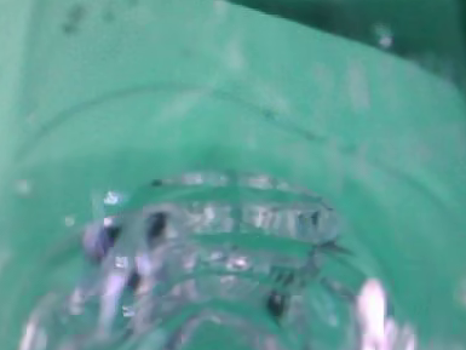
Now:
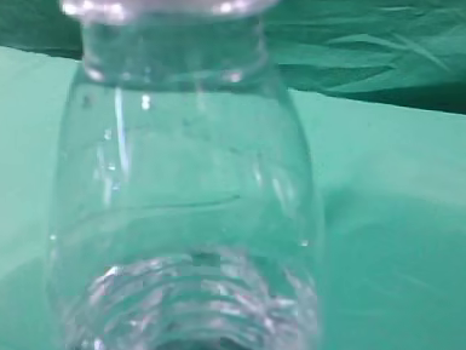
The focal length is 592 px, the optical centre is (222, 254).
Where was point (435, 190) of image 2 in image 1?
[300, 151]
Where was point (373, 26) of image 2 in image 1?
out of view
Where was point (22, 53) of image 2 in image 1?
out of view
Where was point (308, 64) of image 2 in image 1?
out of view
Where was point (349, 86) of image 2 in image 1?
out of view
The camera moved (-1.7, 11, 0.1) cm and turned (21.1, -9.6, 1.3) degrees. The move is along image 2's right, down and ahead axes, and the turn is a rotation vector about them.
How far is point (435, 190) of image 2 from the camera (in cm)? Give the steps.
In image 1: (300, 151)
Lens distortion: small
With the camera's turn undone = (300, 151) rotated by (-21.1, 9.6, -1.3) degrees = (406, 369)
Parallax in y = 369 - 190 = 179 px
Pixels from centre = 369 - 254 = 115 px
Depth = (focal length * move down - pixels from centre * move ahead) / parallax = (592 * 11 - 115 * 0.1) / 179 = (6512 - 11.5) / 179 = 6500.5 / 179 = 36.3 cm
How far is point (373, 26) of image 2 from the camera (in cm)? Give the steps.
In image 1: out of view, so can't triangulate
Depth ≈ 49.1 cm
